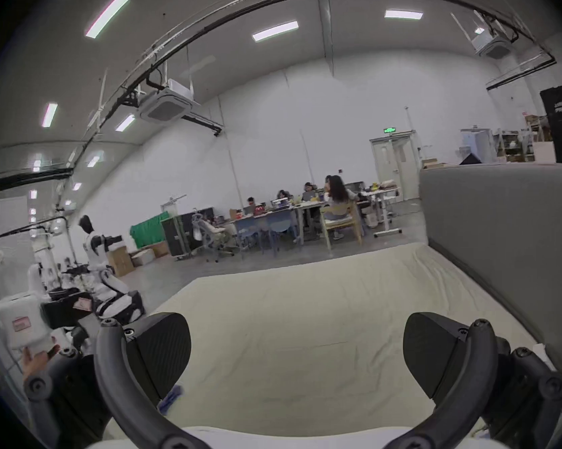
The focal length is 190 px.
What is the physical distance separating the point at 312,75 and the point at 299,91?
75.4 centimetres

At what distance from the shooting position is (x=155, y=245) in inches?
271.73

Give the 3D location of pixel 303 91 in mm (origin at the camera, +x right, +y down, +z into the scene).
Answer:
(656, -4407, 5309)

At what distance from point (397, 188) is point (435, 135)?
14.008 ft

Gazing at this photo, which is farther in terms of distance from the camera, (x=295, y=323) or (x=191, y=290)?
(x=191, y=290)

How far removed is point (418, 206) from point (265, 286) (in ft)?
16.20

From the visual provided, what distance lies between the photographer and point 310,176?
5.85 metres

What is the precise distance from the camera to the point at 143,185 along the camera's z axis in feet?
25.28

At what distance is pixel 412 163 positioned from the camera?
5.05 m

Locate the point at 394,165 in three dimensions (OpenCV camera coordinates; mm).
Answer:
(3599, -1907, 5228)

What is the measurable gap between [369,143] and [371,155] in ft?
1.29

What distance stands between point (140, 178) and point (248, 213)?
22.388ft

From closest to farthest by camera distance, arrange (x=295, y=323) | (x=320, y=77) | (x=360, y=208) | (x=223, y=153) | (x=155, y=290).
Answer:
(x=295, y=323) → (x=155, y=290) → (x=360, y=208) → (x=320, y=77) → (x=223, y=153)

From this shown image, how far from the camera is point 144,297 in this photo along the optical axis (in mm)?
2922

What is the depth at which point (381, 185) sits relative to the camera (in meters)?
2.89

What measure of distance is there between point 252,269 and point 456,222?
9.510ft

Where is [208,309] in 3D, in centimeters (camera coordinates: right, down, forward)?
(-45.1, 52.1, 105.8)

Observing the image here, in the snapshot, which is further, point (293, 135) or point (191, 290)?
point (293, 135)

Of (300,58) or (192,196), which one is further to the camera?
(192,196)

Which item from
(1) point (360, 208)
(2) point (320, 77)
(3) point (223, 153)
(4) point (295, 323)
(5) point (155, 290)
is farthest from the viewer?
(3) point (223, 153)

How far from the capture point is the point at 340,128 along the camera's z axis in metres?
5.30

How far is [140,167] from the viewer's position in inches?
296.56

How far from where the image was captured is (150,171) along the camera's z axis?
7488 millimetres
